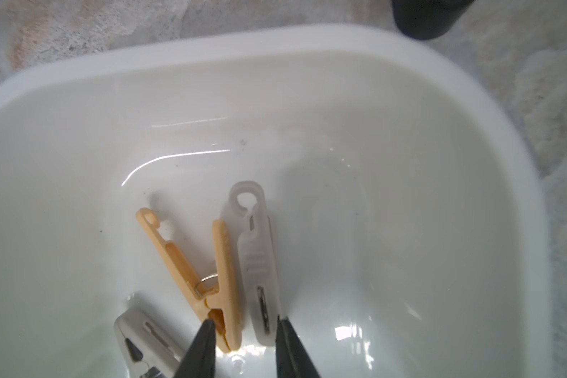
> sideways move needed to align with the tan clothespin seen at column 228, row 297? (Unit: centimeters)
Maybe 1.1cm to the left.
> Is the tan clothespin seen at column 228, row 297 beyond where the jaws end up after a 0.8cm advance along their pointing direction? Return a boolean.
True
